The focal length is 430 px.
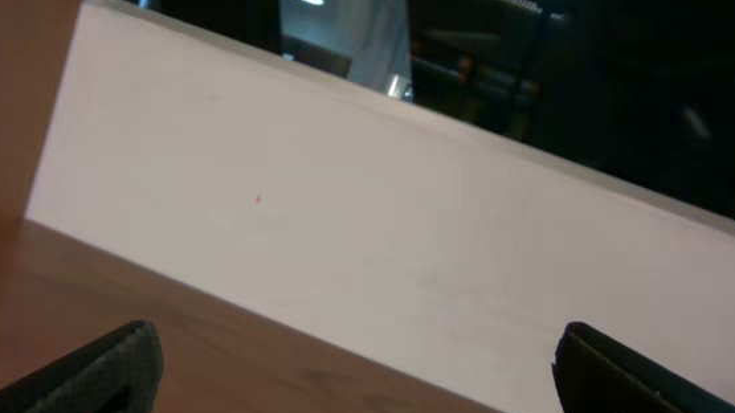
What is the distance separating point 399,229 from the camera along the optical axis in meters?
0.634

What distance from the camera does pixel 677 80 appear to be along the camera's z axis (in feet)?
2.072

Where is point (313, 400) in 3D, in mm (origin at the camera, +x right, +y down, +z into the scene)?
(-65, 230, 515)

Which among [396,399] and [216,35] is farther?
[216,35]

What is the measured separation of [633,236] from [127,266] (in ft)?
2.443

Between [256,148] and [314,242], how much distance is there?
0.165m

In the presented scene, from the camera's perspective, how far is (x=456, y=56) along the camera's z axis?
64.6cm

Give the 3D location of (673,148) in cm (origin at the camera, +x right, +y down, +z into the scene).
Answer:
(45.3, -8.6, 64.4)

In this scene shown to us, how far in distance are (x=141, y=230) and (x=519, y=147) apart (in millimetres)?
587

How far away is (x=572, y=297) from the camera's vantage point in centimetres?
62.8

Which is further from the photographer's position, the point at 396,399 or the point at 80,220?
the point at 80,220

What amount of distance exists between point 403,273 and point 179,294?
332 mm

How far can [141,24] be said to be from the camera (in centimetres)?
62.7

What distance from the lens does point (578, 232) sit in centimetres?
61.7

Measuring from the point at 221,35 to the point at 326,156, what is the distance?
0.860ft

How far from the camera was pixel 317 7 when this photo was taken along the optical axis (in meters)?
0.649

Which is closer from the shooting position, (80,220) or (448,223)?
(448,223)

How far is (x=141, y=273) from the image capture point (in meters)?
0.648

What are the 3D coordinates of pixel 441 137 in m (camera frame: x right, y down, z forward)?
(0.105, -0.099, 0.615)

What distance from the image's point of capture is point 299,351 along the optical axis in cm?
60.8

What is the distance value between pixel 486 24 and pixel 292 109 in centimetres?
31.6
